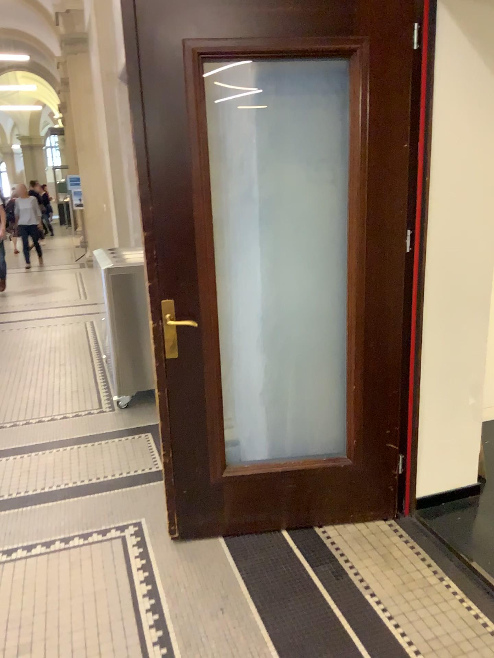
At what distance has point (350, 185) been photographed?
209 centimetres

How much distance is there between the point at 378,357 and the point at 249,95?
1.21m

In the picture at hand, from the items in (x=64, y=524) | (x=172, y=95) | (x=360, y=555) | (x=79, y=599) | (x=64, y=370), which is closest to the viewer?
(x=172, y=95)

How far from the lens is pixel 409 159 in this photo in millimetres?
2109

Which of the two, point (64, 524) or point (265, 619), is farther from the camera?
point (64, 524)

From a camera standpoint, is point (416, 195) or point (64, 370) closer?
point (416, 195)

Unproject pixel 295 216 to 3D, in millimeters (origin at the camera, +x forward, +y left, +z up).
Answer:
(2324, -203, 473)

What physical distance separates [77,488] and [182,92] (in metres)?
2.02

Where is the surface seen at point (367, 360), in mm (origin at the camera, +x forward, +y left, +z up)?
(2277, -499, -137)

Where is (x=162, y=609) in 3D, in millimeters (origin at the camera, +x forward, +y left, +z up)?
(2020, 317, -1043)

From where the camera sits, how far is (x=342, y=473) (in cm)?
240

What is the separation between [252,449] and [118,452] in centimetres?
93

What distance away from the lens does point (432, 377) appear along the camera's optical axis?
7.81ft

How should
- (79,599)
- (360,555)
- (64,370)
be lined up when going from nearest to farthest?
(79,599) → (360,555) → (64,370)

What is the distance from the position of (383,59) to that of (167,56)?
2.56ft

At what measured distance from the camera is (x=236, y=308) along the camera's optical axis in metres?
2.71

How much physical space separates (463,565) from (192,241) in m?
1.65

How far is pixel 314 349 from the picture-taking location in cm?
248

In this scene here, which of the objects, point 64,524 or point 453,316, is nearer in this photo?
point 453,316

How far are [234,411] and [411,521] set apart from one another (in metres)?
0.98

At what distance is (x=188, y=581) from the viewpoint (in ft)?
7.08

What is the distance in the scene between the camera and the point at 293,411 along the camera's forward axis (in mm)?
2553

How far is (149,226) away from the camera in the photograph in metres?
2.05
